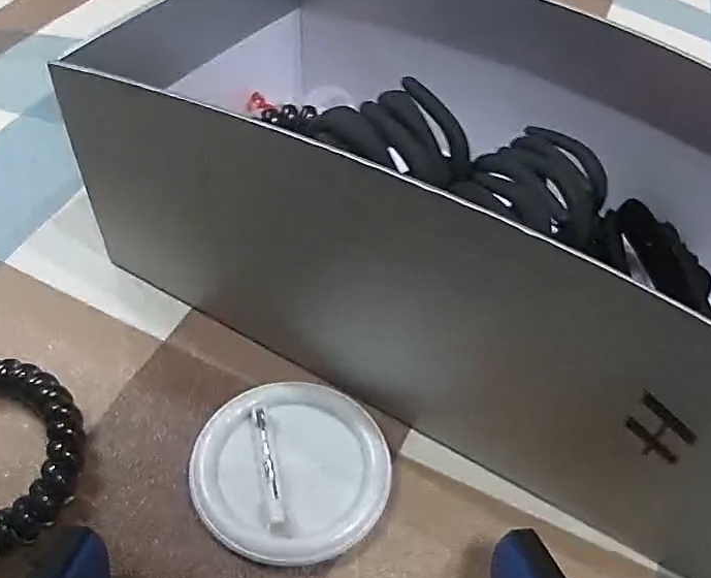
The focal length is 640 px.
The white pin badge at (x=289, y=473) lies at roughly 4.9 inches from the camera.
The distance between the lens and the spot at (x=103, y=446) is 5.1 inches.
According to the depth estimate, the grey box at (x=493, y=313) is 4.0 inches from the camera.
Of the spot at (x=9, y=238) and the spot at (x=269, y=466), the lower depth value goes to the spot at (x=269, y=466).
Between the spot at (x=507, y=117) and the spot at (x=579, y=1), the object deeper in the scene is the spot at (x=579, y=1).
